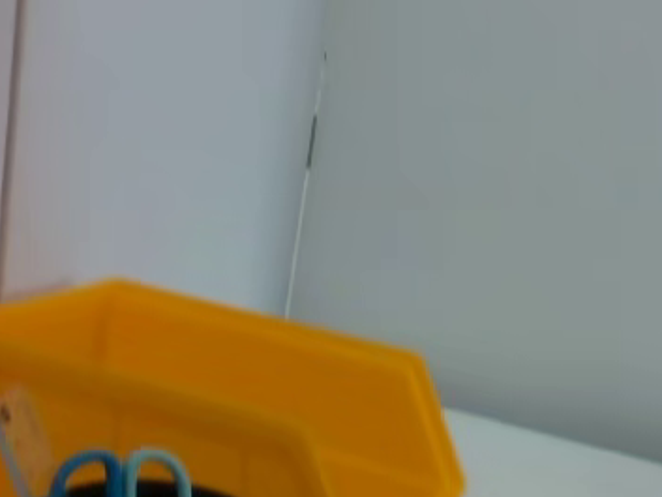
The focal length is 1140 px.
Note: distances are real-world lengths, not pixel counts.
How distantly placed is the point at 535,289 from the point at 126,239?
14.01 inches

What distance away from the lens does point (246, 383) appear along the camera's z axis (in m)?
0.606

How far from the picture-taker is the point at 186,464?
18.62 inches

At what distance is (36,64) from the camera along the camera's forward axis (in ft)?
1.865

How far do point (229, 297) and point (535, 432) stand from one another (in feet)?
0.833

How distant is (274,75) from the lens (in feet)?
2.811

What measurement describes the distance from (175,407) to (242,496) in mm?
45

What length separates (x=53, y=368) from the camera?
48.6cm

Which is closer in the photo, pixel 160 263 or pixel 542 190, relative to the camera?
pixel 160 263

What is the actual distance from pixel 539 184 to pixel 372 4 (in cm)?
19.7

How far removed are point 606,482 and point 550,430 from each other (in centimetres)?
13.8

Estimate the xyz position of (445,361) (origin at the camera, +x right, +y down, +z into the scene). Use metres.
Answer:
(0.095, 0.093, 0.939)

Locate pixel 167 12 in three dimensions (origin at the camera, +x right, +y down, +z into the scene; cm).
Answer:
(-9.5, -13.8, 68.1)

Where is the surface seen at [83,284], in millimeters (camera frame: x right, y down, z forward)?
(-141, 21, 656)

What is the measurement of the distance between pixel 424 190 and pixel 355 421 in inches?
14.82

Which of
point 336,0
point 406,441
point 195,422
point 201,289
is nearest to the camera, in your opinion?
point 195,422

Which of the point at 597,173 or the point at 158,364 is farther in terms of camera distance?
the point at 597,173

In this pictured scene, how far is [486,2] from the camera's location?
2.922 feet

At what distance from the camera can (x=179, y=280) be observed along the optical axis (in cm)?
77.5

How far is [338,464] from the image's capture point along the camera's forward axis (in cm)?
58.5

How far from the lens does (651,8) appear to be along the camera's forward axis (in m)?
0.847

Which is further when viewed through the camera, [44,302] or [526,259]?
[526,259]

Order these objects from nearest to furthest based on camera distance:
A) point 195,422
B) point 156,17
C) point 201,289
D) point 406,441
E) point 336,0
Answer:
1. point 195,422
2. point 406,441
3. point 156,17
4. point 201,289
5. point 336,0
